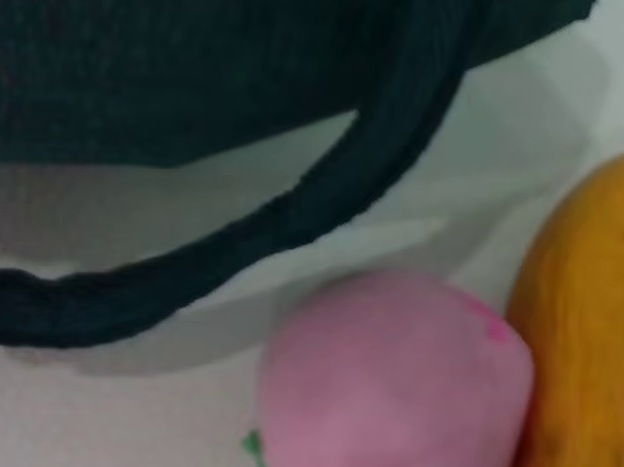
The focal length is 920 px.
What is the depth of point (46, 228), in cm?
24.7
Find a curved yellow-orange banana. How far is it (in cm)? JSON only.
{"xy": [623, 329], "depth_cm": 23.2}
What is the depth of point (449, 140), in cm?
28.7
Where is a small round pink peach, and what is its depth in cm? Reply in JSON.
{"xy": [396, 409], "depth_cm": 20.7}
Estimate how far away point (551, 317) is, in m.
0.235
